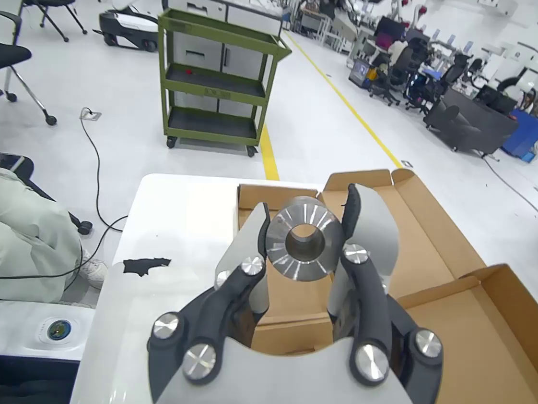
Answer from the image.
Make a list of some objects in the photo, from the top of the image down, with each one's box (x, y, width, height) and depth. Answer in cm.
- white cabinet: [227, 6, 54, 30]; 139.0 cm
- green utility cart: [158, 8, 133, 149]; 168.9 cm
- computer monitor: [374, 16, 32, 26]; 334.6 cm
- computer monitor: [406, 27, 24, 17]; 318.3 cm
- white cabinet: [174, 32, 49, 39]; 146.5 cm
- black chair: [369, 38, 59, 68]; 324.1 cm
- white cabinet: [222, 45, 41, 34]; 155.1 cm
- black chair: [406, 54, 62, 61]; 347.9 cm
- white cabinet: [174, 91, 44, 21]; 165.7 cm
- white cabinet: [218, 99, 35, 19]; 174.9 cm

